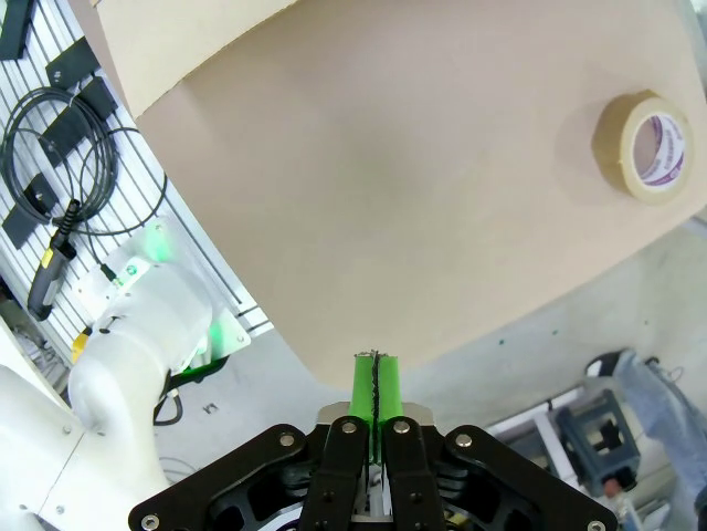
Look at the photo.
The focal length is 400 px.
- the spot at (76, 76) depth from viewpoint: 424 mm
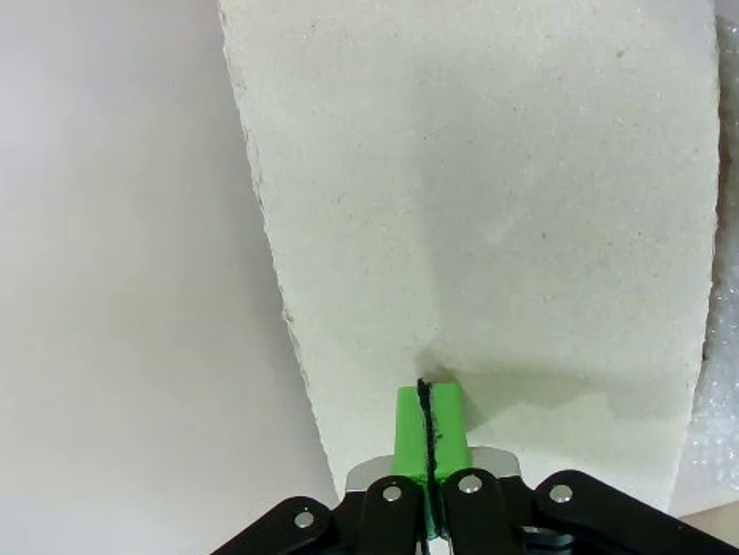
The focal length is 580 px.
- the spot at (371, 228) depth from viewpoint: 131 mm
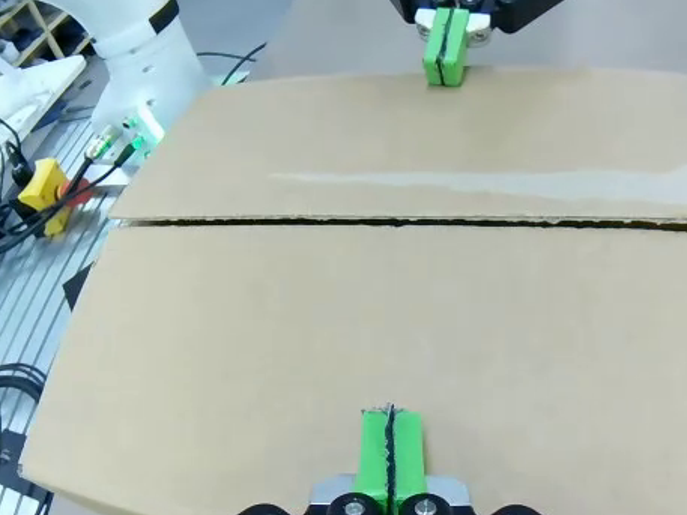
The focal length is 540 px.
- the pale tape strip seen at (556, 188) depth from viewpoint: 202 mm
